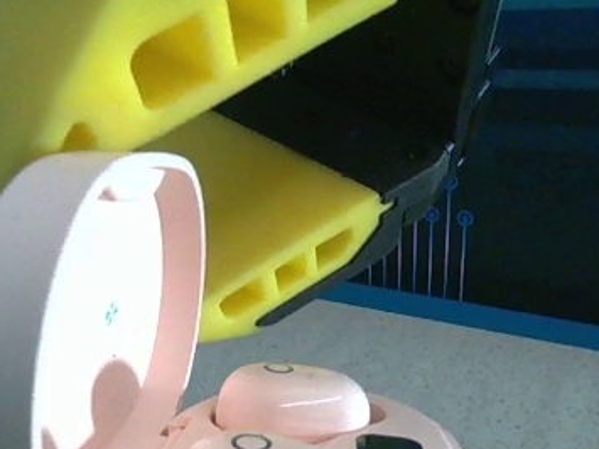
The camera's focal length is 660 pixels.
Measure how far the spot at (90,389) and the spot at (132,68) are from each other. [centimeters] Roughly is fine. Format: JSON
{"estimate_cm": 4}
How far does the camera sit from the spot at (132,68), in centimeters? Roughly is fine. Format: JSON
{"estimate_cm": 8}
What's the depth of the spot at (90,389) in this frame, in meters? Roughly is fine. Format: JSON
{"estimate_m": 0.07}
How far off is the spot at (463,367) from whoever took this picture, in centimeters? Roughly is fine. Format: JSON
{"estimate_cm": 59}
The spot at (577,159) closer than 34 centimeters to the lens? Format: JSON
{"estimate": false}
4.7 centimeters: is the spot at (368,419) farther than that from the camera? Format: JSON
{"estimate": true}
